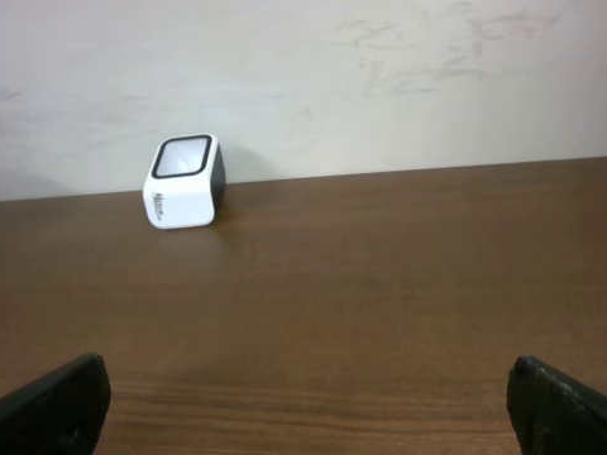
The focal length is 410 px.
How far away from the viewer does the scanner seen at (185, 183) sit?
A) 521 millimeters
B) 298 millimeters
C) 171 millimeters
A)
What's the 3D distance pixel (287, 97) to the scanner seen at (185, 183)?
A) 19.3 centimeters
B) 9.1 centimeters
A)
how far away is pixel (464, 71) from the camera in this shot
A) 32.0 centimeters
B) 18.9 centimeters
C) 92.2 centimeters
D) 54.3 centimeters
D)
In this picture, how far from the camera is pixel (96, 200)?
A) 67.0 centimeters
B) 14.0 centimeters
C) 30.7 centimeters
A)
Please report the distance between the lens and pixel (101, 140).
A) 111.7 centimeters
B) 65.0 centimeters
B)
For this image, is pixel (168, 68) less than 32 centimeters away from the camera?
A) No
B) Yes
A)
